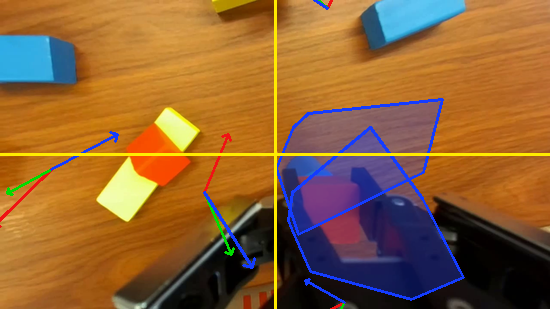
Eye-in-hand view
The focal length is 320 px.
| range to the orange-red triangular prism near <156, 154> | 21 cm. |
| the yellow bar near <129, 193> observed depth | 24 cm. |
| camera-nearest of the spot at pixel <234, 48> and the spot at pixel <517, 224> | The spot at pixel <517, 224>. |
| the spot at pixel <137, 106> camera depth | 24 cm. |
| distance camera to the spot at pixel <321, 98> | 24 cm. |
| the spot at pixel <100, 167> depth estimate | 25 cm. |
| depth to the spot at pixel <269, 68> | 24 cm. |
